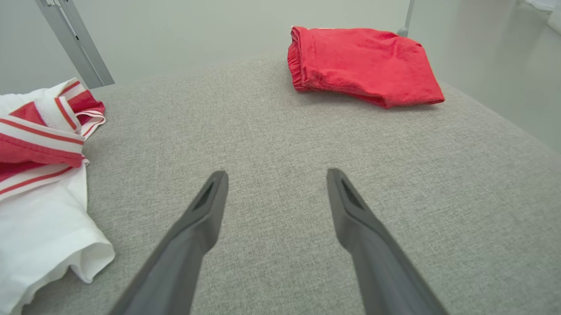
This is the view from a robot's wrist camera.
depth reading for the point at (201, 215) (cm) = 8
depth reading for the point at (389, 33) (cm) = 34
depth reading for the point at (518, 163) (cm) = 21
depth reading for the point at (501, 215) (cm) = 18
